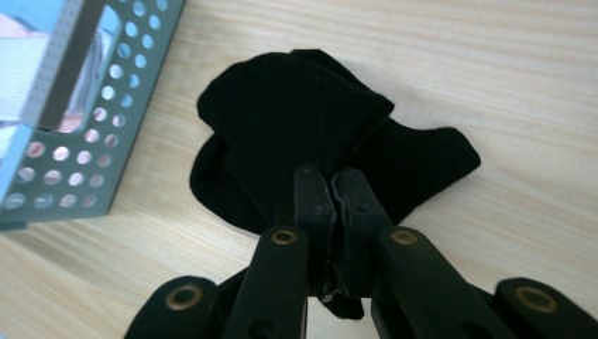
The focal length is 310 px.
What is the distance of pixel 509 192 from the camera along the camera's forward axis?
0.171 metres

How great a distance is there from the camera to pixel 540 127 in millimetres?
171

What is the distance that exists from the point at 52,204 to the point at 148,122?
0.273 ft

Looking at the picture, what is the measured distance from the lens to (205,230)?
213mm

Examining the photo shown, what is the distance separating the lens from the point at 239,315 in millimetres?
50

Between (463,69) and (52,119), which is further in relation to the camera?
(463,69)

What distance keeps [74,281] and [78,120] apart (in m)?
0.124

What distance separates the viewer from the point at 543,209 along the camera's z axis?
0.544 feet

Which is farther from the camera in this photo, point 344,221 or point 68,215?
point 68,215

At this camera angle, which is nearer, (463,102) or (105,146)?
(463,102)

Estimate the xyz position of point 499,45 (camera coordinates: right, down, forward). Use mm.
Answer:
(120, -73, 181)

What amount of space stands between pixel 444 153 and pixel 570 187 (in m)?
0.068

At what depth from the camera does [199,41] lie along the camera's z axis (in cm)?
23.4

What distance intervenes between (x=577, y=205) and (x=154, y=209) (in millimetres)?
263

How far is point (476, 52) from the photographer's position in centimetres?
18.4

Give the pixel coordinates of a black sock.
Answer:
(296, 134)

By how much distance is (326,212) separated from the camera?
0.078 m

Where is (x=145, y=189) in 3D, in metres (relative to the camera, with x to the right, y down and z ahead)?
(-0.114, 0.016, 0.229)
